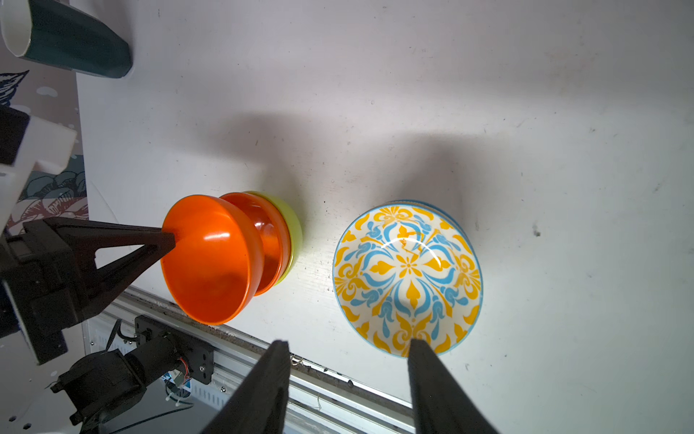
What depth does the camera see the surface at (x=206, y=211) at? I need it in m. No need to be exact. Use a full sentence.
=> From the viewpoint of this photo, the surface at (x=206, y=211) is 0.24 m away.
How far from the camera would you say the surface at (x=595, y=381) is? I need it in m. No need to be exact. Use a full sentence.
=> The surface at (x=595, y=381) appears at a camera distance of 0.24 m.
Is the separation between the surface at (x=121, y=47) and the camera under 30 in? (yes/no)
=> Yes.
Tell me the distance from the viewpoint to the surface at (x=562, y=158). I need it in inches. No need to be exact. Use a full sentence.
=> From where the picture was taken, the surface at (x=562, y=158) is about 9 in away.
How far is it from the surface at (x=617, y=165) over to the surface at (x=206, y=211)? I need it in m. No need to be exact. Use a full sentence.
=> The direct distance between the surface at (x=617, y=165) and the surface at (x=206, y=211) works out to 0.38 m.
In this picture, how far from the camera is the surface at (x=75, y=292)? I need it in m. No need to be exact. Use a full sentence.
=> From the lens, the surface at (x=75, y=292) is about 0.16 m away.
